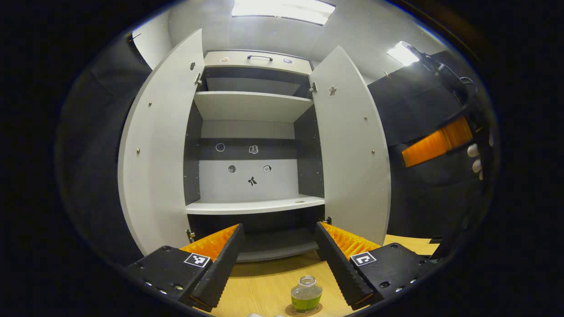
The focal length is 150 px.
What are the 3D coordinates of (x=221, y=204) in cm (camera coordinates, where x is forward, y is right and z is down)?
(45.6, -21.4, 18.3)

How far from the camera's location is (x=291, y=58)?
0.54m

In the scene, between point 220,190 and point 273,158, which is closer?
point 220,190

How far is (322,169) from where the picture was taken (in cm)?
51.5

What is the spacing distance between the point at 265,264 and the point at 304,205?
13.50 inches

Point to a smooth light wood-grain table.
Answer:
(262, 286)

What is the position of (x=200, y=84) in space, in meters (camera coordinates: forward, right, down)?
(0.415, -0.305, -0.318)

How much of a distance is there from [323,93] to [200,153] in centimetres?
60.4

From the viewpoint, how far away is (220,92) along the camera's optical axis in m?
0.45

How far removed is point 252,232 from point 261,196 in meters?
0.21

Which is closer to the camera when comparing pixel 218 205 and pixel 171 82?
pixel 171 82

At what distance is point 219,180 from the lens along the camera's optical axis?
614 millimetres

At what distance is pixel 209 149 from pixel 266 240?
1.720 feet

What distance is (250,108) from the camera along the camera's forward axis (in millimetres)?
594

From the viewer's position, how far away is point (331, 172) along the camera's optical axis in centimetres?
45.5

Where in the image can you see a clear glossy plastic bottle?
(306,293)

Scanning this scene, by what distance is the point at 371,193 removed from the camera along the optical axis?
290 millimetres

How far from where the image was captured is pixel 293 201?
51.4 cm

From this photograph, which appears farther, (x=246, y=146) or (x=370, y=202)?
(x=246, y=146)
